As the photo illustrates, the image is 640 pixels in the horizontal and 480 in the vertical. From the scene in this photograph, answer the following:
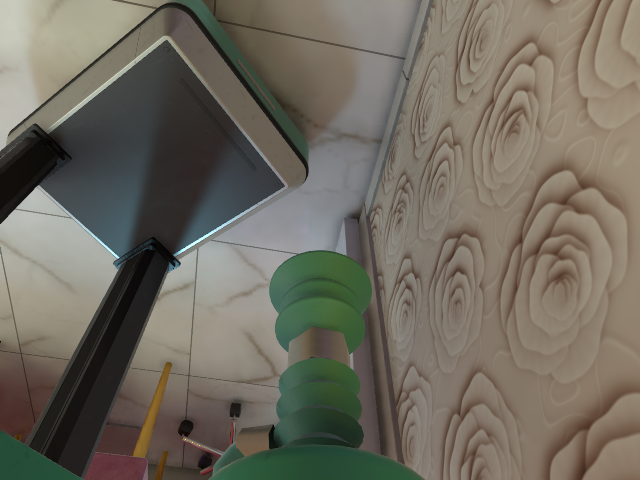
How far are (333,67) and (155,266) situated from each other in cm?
64.8

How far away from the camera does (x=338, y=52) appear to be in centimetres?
123.6

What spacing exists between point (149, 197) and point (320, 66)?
0.520m

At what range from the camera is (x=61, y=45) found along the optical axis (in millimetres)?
1231

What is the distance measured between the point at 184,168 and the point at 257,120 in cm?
19.6

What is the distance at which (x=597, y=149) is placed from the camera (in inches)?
17.52

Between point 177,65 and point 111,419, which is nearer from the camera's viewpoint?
point 177,65

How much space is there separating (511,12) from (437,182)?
28.7cm

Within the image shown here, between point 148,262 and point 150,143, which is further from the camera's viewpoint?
point 148,262

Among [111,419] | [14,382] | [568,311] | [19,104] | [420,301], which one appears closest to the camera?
[568,311]

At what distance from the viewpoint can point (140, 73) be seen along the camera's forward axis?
1.019 m

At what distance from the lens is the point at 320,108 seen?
1.316m

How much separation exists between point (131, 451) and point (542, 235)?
2.131m

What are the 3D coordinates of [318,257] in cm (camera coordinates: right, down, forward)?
(0.0, 0.4, 11.7)

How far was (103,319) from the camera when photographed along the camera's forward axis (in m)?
1.062

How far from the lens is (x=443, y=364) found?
0.714m

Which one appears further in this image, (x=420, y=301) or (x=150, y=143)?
(x=150, y=143)

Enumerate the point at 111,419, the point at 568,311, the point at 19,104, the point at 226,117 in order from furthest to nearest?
the point at 111,419, the point at 19,104, the point at 226,117, the point at 568,311

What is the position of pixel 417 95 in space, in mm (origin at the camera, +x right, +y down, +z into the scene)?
(211, -313, 1105)

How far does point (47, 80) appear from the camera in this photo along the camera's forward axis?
1280mm

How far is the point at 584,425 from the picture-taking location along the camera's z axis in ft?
1.326

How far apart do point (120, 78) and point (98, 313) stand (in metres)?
0.496

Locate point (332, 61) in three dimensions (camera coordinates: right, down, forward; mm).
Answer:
(31, -437, 1249)
